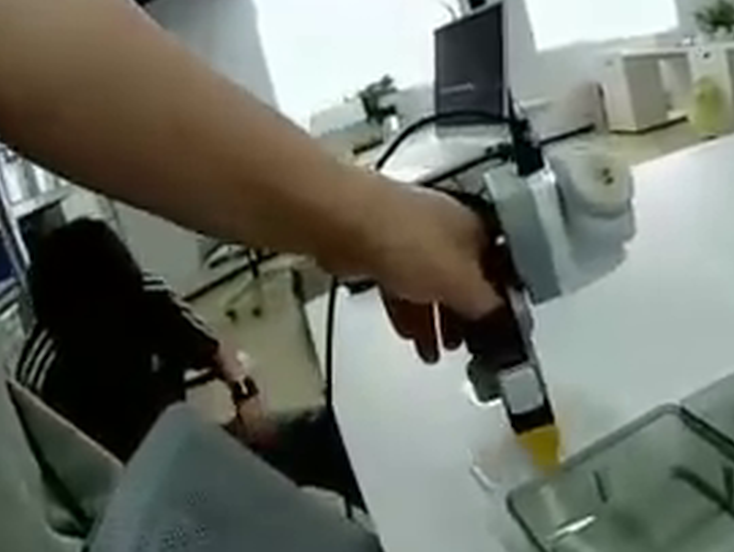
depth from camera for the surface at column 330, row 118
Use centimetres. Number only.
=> 297.3
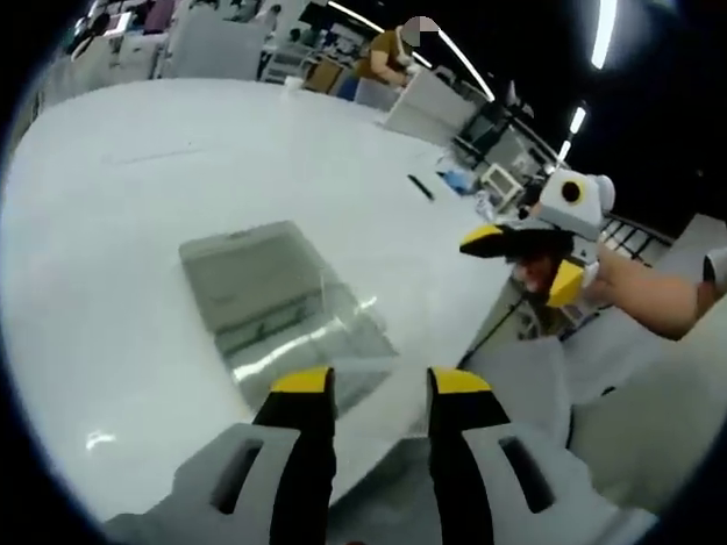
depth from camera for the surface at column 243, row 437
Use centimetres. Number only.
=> 5.5
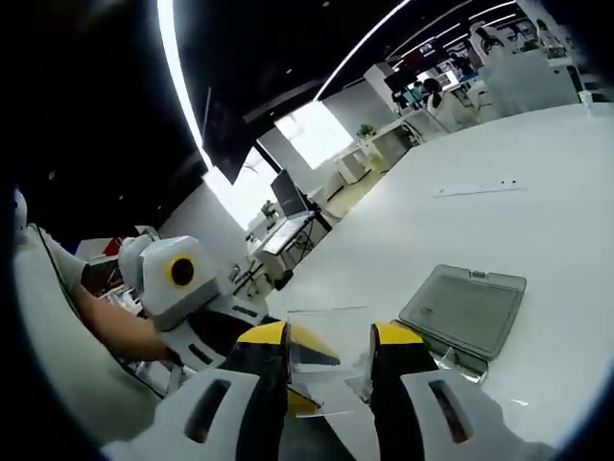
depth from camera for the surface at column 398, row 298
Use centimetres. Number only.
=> 34.8
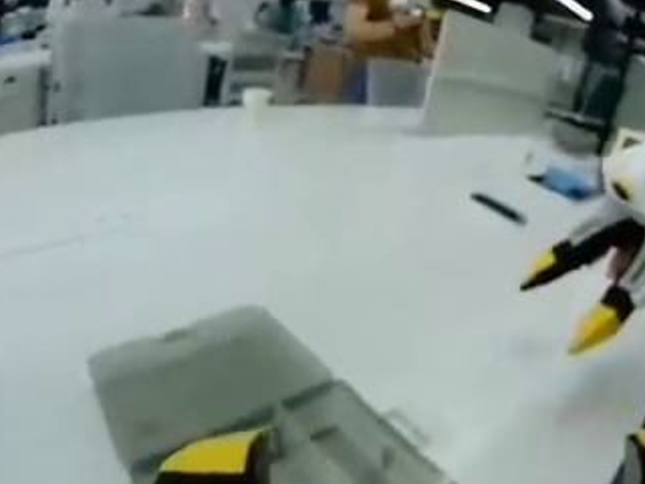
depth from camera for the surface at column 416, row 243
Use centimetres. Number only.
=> 58.1
